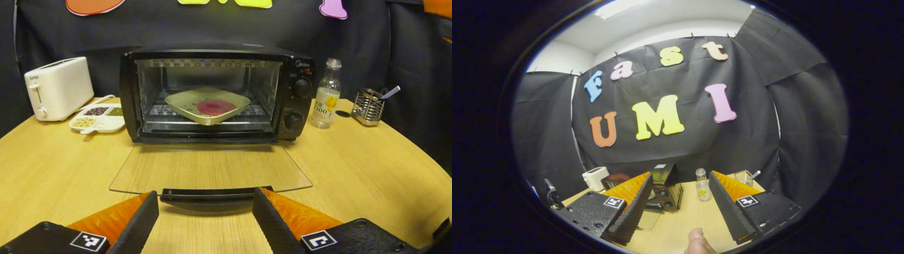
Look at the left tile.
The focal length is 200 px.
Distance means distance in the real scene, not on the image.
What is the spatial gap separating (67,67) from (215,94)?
0.398 metres

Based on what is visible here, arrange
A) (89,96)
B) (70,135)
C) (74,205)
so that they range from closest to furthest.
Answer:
(74,205), (70,135), (89,96)

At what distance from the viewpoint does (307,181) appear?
0.296 meters

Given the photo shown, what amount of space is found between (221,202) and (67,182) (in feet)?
0.811

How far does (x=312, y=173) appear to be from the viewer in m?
0.313

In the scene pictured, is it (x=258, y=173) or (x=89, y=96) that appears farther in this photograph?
(x=89, y=96)

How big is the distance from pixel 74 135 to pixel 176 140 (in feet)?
0.808

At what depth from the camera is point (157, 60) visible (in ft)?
0.906

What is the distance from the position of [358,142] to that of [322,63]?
17.39 inches

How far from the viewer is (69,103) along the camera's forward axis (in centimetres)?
40.0

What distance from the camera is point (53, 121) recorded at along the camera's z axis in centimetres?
38.7

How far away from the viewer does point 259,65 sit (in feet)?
1.006

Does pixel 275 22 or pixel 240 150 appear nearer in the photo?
pixel 240 150

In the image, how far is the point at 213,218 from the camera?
23.6 cm

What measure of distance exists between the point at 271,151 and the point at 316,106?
0.607 feet

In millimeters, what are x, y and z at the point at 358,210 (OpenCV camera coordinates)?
(201, 147, 226)

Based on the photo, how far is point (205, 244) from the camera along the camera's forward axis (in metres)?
0.200

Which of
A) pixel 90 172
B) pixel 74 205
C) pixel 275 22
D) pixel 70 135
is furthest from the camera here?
pixel 275 22

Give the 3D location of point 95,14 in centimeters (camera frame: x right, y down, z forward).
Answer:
(-43.2, -42.4, 45.8)

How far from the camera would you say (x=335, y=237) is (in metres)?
0.071

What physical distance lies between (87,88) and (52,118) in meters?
0.178

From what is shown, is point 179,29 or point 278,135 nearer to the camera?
point 278,135

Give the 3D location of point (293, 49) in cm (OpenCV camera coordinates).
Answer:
(25.9, -31.4, 65.8)
